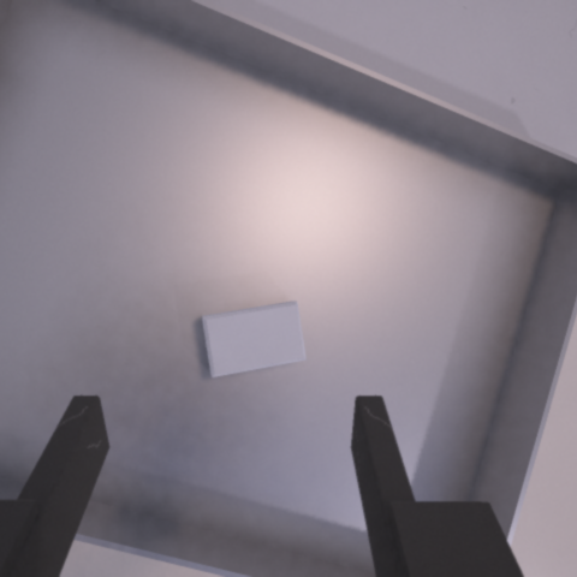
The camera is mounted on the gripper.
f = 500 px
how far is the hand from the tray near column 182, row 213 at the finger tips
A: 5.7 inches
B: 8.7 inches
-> A
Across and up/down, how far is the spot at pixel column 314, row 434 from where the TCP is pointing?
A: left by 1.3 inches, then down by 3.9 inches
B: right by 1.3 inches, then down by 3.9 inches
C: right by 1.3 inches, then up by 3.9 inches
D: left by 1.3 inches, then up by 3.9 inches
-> B
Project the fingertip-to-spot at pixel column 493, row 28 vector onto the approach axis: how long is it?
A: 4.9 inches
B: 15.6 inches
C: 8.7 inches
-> C
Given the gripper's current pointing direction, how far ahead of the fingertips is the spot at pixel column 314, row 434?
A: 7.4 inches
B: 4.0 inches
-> B
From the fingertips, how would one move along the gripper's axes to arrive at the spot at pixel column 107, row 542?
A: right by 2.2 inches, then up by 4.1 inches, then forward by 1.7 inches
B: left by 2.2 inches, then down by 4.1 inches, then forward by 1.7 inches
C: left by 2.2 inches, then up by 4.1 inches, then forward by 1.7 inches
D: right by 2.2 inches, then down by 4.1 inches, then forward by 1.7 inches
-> B
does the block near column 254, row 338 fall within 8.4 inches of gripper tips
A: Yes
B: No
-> A
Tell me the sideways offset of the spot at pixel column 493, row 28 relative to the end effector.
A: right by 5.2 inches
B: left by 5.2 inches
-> A
